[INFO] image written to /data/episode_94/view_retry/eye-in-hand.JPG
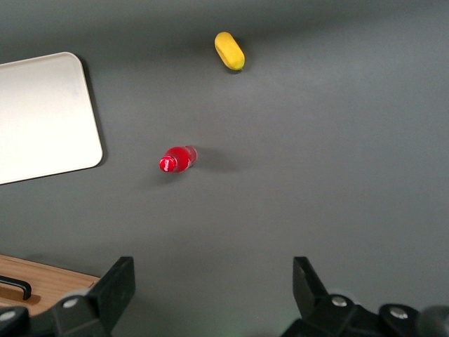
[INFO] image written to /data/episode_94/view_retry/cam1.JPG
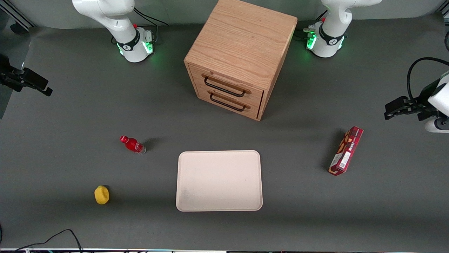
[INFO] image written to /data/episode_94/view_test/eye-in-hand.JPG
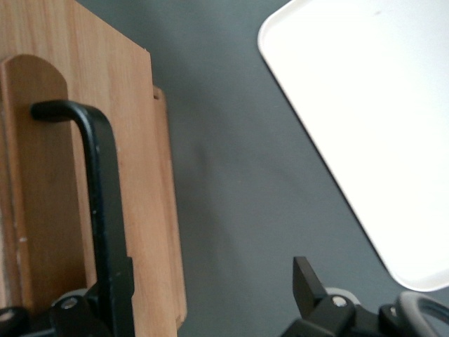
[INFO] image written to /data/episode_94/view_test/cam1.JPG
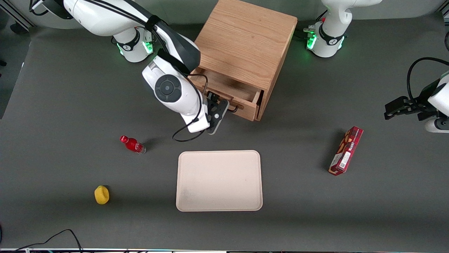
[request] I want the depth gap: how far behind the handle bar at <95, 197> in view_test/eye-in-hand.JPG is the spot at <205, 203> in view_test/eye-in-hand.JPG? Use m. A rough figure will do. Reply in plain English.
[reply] 0.28 metres more distance.
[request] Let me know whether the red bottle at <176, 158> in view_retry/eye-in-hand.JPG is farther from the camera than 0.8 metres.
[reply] No.
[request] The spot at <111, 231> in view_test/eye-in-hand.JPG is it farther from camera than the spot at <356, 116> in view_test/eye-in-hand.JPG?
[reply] No.
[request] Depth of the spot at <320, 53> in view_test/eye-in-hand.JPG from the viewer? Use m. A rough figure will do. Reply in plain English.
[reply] 0.33 metres from the camera.
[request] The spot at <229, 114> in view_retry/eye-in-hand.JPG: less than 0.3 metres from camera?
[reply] No.
